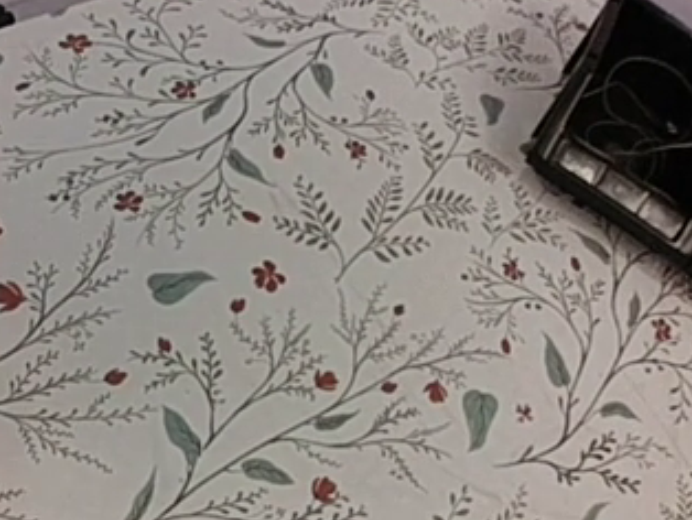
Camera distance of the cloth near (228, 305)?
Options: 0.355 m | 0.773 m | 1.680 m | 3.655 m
0.355 m
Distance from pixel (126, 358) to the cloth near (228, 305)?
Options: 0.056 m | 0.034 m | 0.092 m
0.056 m
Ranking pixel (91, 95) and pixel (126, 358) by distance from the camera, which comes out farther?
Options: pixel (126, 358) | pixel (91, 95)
pixel (91, 95)
